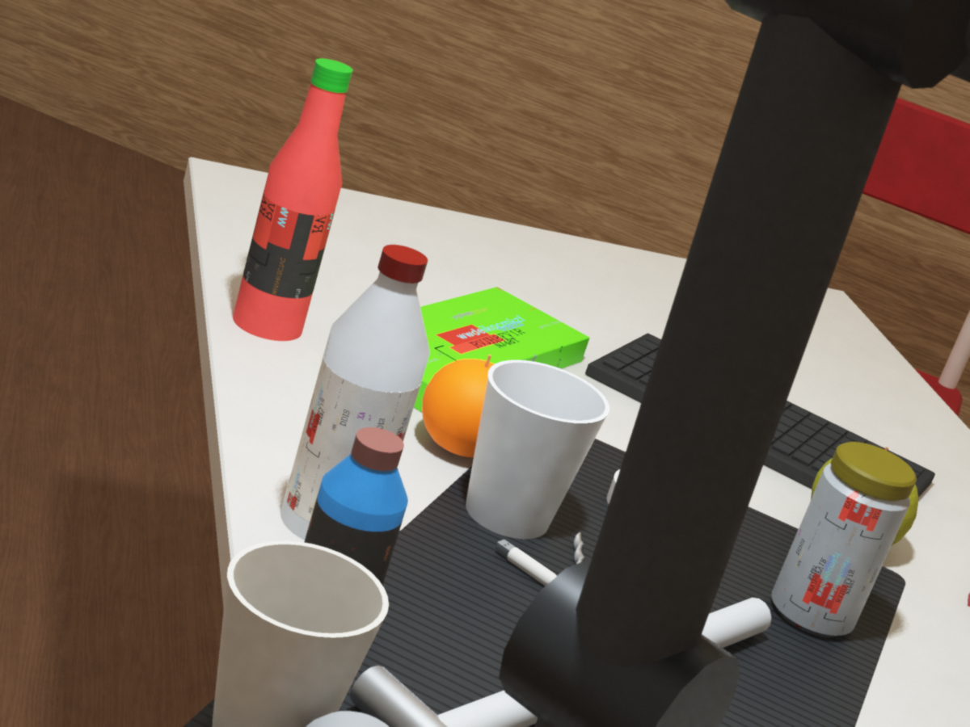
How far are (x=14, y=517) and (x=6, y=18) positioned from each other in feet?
6.116

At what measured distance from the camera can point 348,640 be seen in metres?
0.854

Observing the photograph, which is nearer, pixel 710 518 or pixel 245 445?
pixel 710 518

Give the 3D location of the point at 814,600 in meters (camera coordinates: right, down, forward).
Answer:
(0.233, 0.168, 1.178)

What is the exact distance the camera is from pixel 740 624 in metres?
1.133

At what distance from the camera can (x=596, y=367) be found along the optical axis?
1.492 metres

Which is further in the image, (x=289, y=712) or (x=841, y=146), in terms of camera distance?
(x=289, y=712)

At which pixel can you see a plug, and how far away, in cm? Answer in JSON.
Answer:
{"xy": [525, 562], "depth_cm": 115.2}

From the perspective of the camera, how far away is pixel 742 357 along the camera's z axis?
611 millimetres

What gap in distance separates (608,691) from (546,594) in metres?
0.050

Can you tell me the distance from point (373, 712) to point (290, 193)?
515 mm

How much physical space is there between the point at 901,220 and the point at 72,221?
65.79 inches

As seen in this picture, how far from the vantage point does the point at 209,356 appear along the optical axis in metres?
1.322

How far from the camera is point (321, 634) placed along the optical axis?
0.846 m

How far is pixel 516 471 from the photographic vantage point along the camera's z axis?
1166mm

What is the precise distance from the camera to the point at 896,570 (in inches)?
52.16

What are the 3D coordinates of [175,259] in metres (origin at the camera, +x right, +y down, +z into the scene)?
(-0.625, -0.210, 3.361)

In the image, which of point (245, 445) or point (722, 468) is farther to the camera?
point (245, 445)
